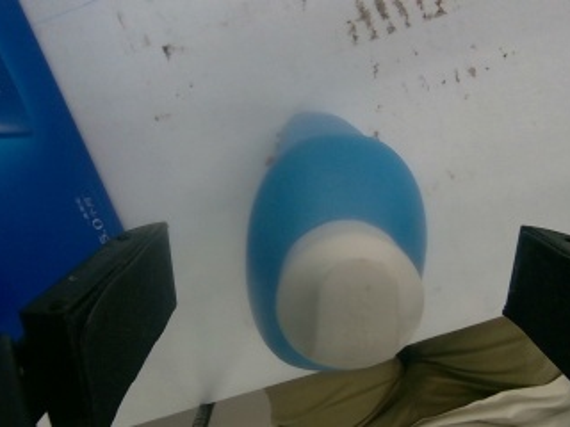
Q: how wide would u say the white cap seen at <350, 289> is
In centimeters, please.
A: 3.1 cm
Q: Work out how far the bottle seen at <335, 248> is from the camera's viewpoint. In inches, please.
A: 3.2 in
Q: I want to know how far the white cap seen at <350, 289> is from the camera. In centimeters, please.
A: 7.8 cm
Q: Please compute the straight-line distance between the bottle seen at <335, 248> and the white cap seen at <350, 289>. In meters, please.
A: 0.009 m
